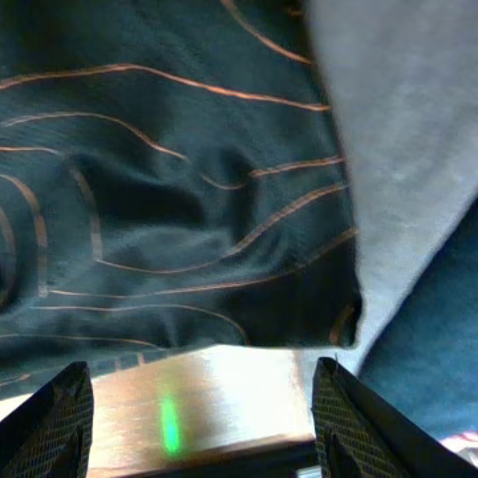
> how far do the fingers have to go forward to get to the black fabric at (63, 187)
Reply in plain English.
Along the gripper's pointing direction, the black fabric at (63, 187) lies ahead of the fingertips by 1.5 in.
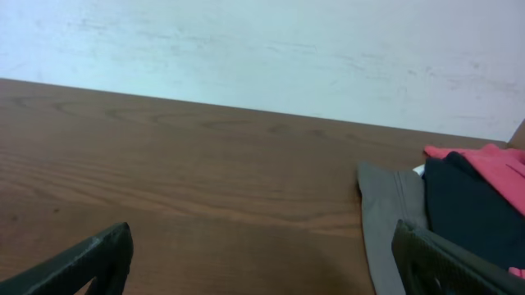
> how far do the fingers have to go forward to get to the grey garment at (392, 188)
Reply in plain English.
Along the gripper's pointing direction, the grey garment at (392, 188) lies ahead of the fingertips by 9.6 in.
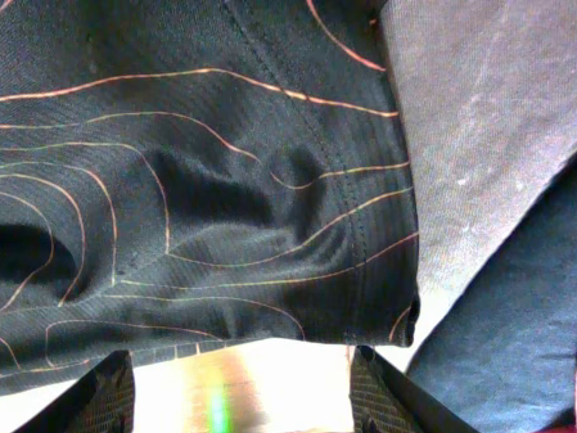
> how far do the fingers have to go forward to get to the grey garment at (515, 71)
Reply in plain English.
Along the gripper's pointing direction, the grey garment at (515, 71) lies ahead of the fingertips by 1.1 in.
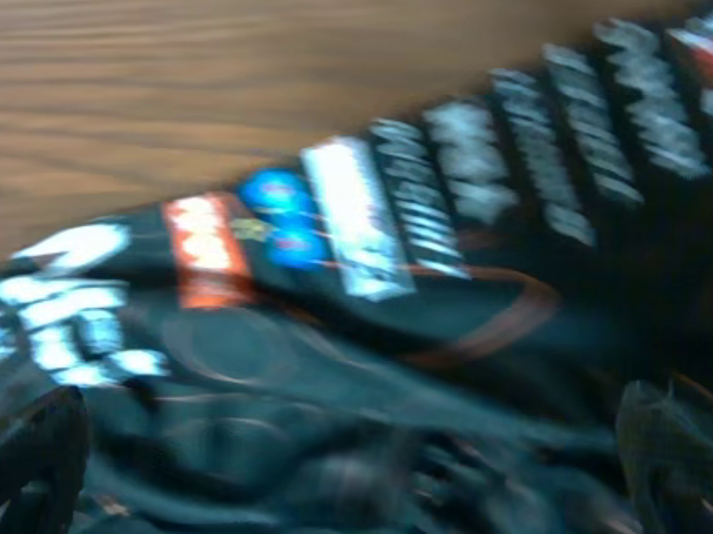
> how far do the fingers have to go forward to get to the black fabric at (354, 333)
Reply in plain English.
Along the gripper's pointing direction, the black fabric at (354, 333) lies ahead of the fingertips by 5.0 in.
